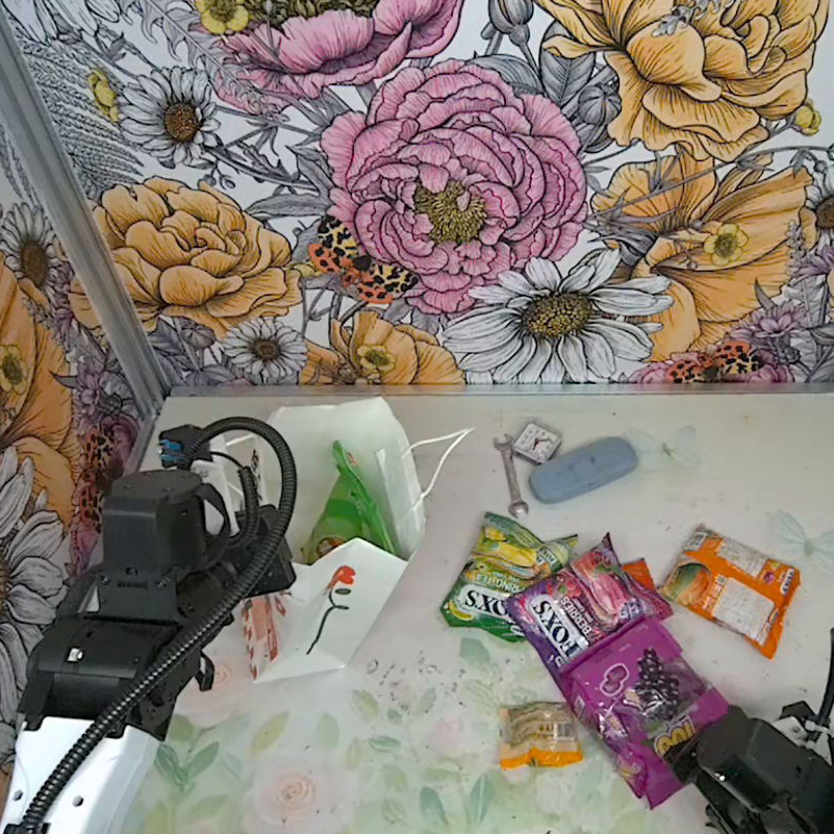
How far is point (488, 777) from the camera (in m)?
0.860
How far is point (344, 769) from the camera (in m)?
0.863
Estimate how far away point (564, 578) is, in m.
0.966
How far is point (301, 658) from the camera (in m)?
0.885
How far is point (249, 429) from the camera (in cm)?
56.2
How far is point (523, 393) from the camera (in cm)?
126.2
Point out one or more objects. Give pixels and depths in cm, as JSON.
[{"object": "small square clock", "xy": [537, 444], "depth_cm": 114.0}, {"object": "blue grey glasses case", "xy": [583, 470], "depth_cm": 110.3}, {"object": "silver wrench", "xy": [505, 446], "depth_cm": 115.6}]
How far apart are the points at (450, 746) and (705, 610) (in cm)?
34.7
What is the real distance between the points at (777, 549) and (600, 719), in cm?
36.8
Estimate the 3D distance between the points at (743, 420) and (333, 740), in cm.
74.8
